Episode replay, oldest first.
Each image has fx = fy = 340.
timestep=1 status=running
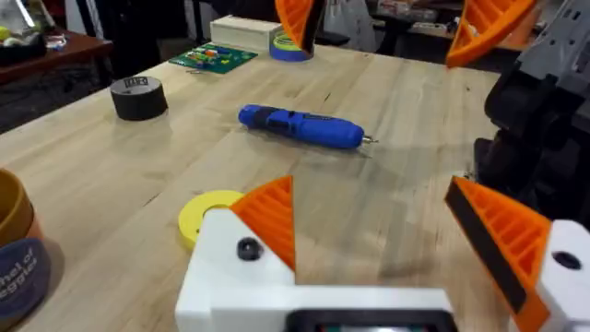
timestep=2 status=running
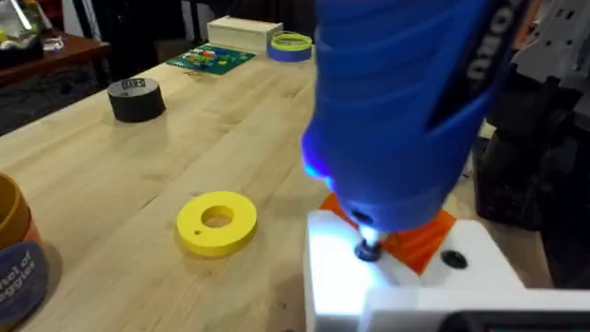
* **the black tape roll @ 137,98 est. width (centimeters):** 8.3
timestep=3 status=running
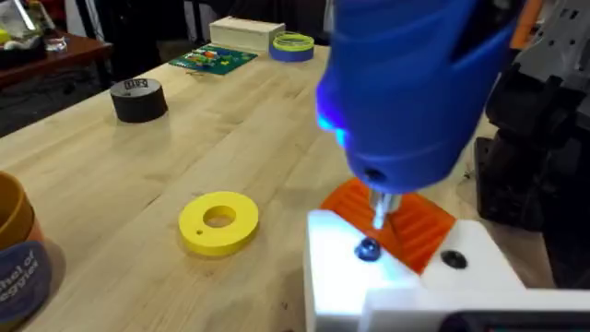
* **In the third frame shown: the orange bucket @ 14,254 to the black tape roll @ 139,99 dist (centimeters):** 36.4
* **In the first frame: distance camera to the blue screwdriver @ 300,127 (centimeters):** 52.5
